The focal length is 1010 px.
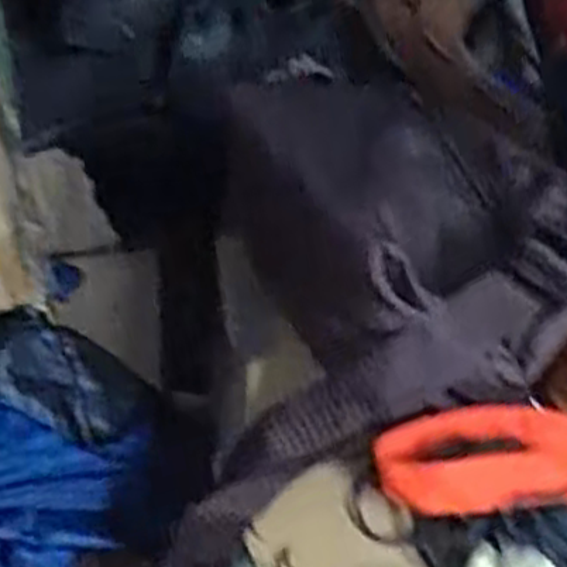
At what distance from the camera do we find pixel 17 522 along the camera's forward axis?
50.1 cm

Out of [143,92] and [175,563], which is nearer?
[175,563]

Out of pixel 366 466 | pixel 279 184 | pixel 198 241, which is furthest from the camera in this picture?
pixel 198 241

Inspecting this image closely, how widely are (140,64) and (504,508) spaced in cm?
48.3

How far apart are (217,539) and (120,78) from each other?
420 mm

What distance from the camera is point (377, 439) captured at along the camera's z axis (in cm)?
46.5

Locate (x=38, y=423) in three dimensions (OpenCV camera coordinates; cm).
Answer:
(-12.4, 7.1, 51.7)

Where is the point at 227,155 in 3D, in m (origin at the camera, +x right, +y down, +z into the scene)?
(-0.042, -0.096, 0.766)

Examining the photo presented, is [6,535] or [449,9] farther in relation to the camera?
[449,9]

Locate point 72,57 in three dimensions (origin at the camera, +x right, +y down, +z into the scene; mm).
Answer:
(-154, -165, 747)

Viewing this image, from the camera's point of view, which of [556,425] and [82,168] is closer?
[556,425]

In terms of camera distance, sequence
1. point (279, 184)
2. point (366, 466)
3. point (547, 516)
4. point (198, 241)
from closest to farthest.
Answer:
1. point (547, 516)
2. point (366, 466)
3. point (279, 184)
4. point (198, 241)

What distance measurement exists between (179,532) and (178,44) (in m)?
0.46

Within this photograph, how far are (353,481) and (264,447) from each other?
0.05 metres

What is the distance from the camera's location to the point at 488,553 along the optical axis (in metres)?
0.42

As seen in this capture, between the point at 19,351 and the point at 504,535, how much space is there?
9.98 inches

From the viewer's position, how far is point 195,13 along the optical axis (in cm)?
84.5

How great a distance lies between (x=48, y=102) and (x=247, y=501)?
381 millimetres

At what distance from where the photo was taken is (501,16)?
0.75m

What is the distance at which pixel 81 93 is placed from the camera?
0.74m

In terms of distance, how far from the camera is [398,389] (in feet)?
1.54

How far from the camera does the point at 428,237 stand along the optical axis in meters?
0.55

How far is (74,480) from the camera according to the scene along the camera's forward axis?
52.1 centimetres
